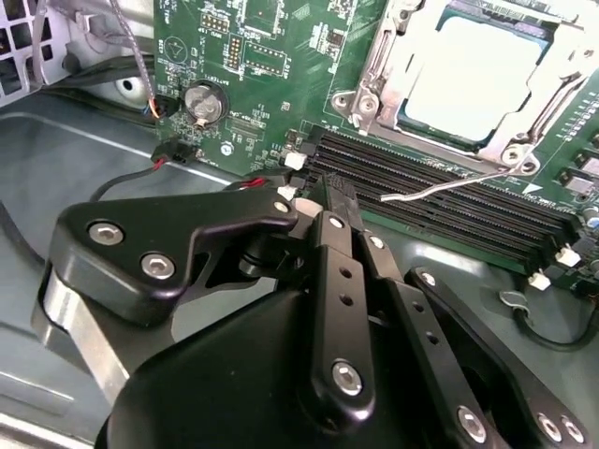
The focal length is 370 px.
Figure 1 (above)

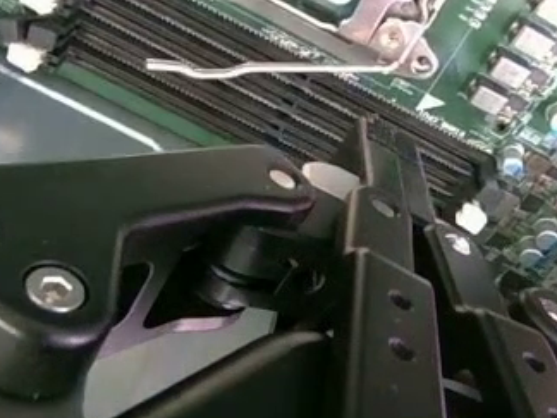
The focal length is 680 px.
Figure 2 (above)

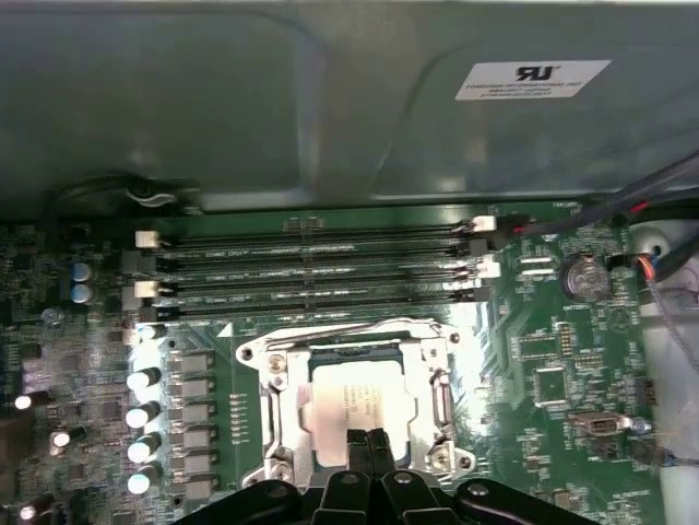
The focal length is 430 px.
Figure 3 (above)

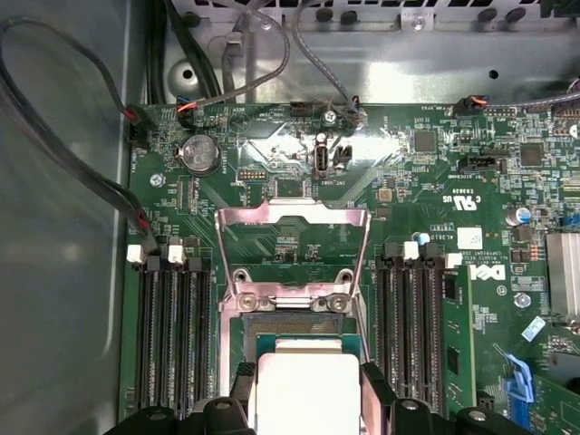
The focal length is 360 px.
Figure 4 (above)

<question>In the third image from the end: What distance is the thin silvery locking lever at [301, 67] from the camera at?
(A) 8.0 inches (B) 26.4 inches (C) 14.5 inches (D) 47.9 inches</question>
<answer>(A) 8.0 inches</answer>
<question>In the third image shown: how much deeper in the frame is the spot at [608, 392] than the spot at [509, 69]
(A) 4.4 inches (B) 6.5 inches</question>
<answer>(A) 4.4 inches</answer>
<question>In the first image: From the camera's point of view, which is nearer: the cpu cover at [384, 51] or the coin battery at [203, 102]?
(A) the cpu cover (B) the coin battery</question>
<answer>(A) the cpu cover</answer>
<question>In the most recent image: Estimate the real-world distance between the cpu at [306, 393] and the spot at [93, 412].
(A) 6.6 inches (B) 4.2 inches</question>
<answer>(B) 4.2 inches</answer>
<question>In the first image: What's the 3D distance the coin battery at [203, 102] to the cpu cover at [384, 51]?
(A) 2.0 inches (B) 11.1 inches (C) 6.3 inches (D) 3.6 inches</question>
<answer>(D) 3.6 inches</answer>
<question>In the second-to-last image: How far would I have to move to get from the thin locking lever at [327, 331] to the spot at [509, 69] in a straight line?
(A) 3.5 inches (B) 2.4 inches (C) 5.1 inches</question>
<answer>(C) 5.1 inches</answer>
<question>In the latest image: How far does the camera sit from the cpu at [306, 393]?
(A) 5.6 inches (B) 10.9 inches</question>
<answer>(A) 5.6 inches</answer>
